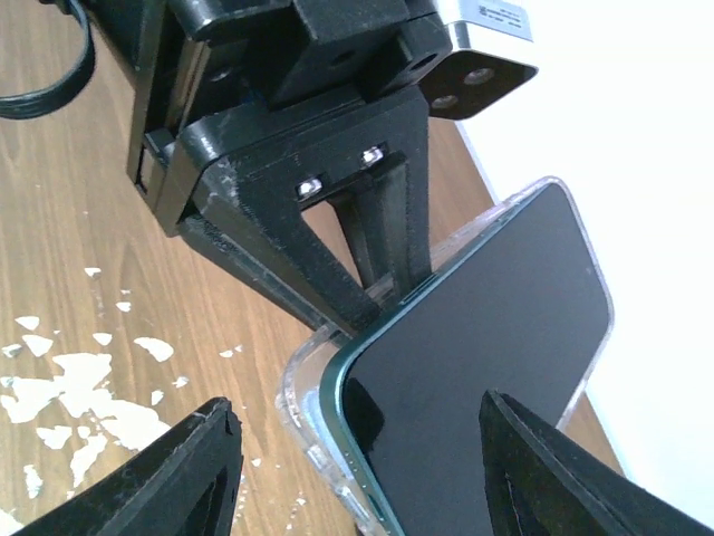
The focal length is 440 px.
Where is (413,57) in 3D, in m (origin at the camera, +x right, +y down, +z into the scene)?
(0.012, -0.048, 0.099)

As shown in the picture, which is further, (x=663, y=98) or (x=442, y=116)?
(x=663, y=98)

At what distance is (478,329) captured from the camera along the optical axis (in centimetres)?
12.9

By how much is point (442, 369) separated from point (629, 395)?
49.3cm

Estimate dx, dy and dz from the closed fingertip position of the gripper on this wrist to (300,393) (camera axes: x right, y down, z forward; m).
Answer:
(-0.015, -0.002, 0.012)

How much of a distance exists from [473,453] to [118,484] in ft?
0.293

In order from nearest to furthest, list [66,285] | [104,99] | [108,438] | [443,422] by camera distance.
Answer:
[443,422] → [108,438] → [66,285] → [104,99]

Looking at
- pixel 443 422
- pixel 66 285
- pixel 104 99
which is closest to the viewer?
pixel 443 422

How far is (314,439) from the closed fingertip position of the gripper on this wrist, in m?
0.016

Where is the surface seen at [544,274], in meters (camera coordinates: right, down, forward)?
(0.070, 0.002, 0.162)

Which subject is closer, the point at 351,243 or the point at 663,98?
the point at 351,243

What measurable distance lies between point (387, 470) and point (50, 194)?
356 millimetres

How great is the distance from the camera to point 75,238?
329 millimetres

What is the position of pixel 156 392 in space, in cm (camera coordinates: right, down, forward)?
(-14.5, 8.8, 31.2)

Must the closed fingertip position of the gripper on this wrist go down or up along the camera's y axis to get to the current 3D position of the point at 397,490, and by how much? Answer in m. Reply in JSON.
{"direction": "down", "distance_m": 0.018}

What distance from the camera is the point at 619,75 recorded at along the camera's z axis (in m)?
0.450

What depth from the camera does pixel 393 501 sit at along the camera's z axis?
3.85 inches

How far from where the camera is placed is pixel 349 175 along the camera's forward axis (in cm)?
11.0

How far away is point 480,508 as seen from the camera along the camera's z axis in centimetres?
11.7

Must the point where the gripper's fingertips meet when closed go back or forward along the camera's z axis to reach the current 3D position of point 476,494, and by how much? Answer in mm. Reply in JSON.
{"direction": "forward", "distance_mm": 21}

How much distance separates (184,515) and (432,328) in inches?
2.81

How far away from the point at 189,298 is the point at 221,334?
0.127ft

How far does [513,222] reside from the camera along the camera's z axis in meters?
0.152

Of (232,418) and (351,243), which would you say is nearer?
(232,418)

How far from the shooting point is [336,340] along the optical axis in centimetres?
12.3

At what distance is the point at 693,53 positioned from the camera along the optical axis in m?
0.395

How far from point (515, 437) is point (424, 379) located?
0.039m
